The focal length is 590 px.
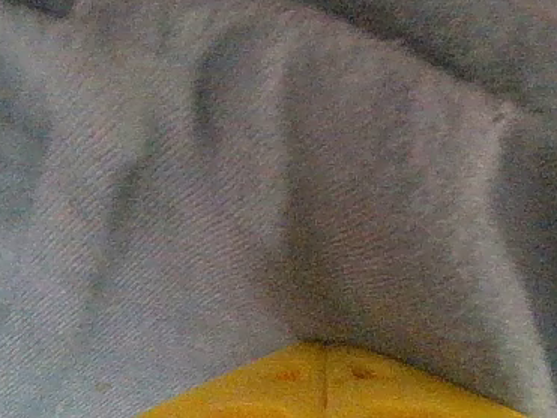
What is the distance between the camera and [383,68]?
68 millimetres

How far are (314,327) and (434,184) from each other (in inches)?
1.22

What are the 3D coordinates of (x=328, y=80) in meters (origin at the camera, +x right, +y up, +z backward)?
(0.006, 0.016, -0.070)

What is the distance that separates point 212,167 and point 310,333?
0.097 ft

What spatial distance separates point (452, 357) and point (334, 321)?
1.8 cm

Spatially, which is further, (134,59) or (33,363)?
(33,363)

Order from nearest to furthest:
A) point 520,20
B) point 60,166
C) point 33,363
1. point 520,20
2. point 60,166
3. point 33,363

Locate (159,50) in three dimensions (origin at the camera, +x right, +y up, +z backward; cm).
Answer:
(-1.5, 2.0, -7.3)

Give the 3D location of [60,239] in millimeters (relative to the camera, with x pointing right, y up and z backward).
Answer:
(-32, -4, -90)

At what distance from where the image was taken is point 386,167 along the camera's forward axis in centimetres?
7.2

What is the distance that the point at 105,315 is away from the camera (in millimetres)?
98

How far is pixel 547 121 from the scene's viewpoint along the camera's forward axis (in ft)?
0.22

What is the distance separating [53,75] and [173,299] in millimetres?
37

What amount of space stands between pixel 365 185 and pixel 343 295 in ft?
0.06

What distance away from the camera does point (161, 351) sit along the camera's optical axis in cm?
9.9

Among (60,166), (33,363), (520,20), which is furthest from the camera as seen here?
(33,363)

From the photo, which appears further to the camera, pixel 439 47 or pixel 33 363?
pixel 33 363

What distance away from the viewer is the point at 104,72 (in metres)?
0.08

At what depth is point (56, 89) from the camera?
0.255ft

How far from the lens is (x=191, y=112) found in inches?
3.03

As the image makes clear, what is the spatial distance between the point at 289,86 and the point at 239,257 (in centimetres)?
2.8

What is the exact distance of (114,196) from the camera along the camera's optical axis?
0.280ft
